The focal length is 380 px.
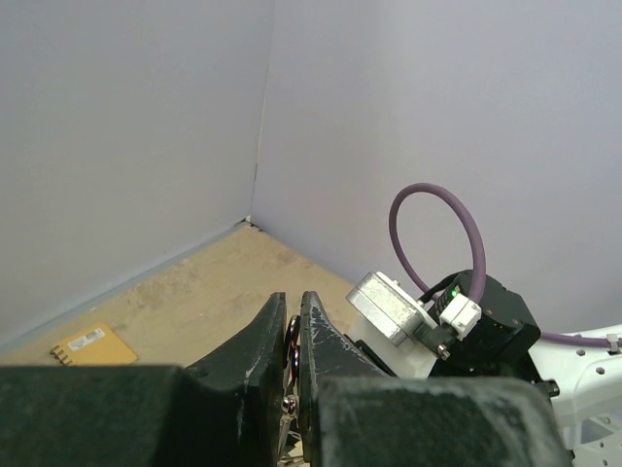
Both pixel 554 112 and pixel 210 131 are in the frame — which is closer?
pixel 554 112

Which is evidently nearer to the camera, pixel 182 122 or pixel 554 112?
pixel 554 112

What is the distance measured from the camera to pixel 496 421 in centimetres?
3.2

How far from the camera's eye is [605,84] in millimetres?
513

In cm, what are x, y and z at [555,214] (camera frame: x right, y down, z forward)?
(38.7, -3.6, 60.5)

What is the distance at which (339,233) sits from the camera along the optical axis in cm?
87.1

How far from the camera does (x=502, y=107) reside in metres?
0.592

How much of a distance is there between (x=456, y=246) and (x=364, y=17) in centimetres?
44.9

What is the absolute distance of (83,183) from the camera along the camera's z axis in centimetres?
58.8

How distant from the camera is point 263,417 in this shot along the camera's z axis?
60 mm

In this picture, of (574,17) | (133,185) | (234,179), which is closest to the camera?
(574,17)

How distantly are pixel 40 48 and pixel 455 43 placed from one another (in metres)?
0.583

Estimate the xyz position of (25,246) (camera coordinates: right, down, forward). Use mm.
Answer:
(-434, 15, 558)

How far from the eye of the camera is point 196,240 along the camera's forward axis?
873 mm

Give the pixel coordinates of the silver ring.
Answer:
(290, 342)

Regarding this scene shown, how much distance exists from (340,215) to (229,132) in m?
0.300

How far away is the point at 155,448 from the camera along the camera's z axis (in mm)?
30

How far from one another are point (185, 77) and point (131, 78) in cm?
10.2
